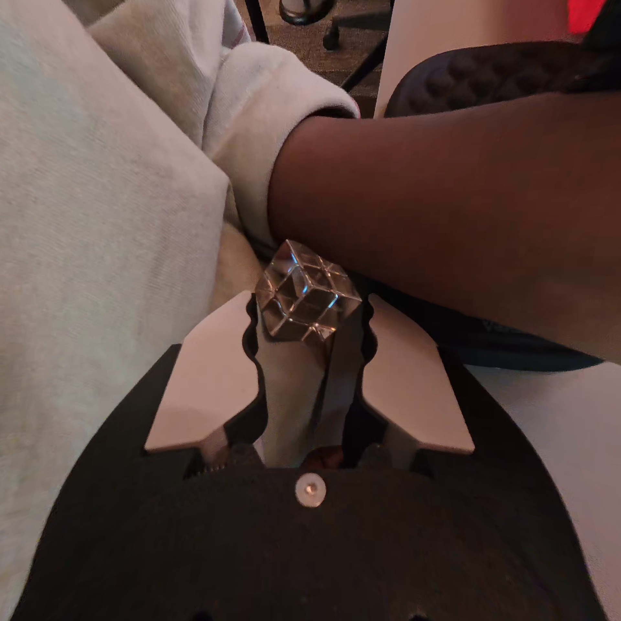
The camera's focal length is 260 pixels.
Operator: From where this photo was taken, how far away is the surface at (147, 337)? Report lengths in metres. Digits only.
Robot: 0.106
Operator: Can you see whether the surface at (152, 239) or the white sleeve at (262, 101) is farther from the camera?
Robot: white sleeve at (262, 101)
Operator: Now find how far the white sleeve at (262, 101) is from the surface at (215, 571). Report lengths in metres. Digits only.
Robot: 0.163
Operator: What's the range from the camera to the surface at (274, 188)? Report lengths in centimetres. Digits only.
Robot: 12.1
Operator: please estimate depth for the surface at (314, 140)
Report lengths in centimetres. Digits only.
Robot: 10.8
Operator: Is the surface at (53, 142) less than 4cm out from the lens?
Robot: No.
